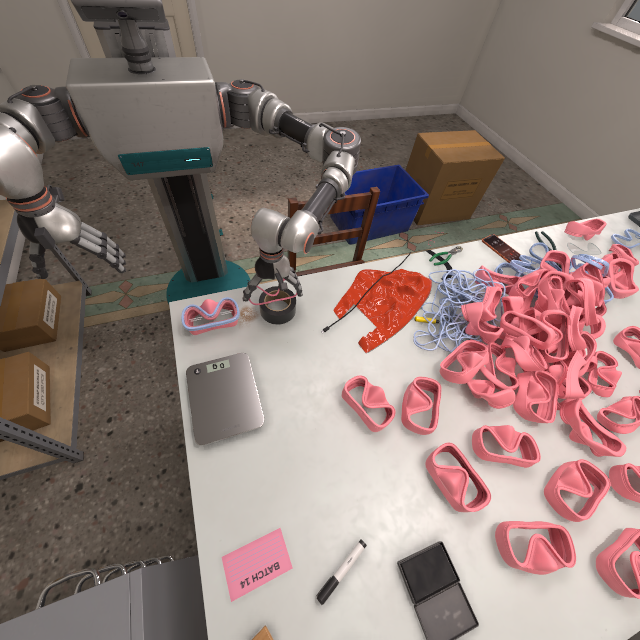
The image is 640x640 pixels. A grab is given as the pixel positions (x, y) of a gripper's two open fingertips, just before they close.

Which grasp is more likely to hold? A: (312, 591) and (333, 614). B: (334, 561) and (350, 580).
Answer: B

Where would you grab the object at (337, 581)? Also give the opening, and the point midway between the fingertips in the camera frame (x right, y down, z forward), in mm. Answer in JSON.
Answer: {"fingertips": [[335, 561], [350, 580]], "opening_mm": 42, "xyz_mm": [47, 517, 648]}

